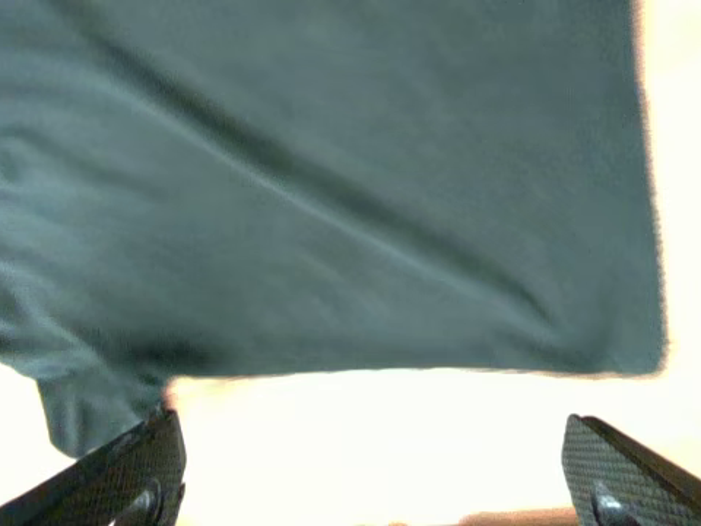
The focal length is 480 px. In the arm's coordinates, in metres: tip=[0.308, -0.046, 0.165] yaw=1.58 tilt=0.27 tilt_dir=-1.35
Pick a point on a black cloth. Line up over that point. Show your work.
Black cloth: at (305, 184)
Where the gripper would land: (474, 175)
Error right in the picture ~ -0.097 m
Error up in the picture ~ -0.014 m
Picture right, in the arm's axes = (cos(yaw), sin(yaw)) = (cos(1.58), sin(1.58)) = (-0.009, 1.000)
Picture up, in the arm's axes = (-sin(yaw), cos(yaw)) = (-1.000, -0.009)
Move = error right * picture right + error up * picture up = -0.097 * (-0.009, 1.000) + (-0.014) * (-1.000, -0.009) = (0.015, -0.097) m
Target = tip + move = (0.308, -0.046) + (0.015, -0.097) = (0.323, -0.143) m
Length of the move = sqrt(0.015**2 + (-0.097)**2) = 0.098 m
Lined up already (within 0.02 m)? 0.098 >= 0.02, so no
